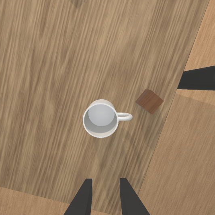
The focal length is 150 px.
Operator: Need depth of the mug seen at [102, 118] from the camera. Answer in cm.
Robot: Depth: 39.8 centimeters.
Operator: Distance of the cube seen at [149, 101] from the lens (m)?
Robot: Maybe 0.354 meters.
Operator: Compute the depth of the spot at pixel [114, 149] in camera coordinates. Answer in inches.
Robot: 16.4 inches, roughly.
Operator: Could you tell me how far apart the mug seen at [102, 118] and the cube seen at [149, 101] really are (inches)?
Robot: The distance is about 5.1 inches.
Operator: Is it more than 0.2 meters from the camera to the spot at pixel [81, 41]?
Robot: Yes
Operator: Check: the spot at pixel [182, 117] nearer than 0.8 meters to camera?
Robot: No
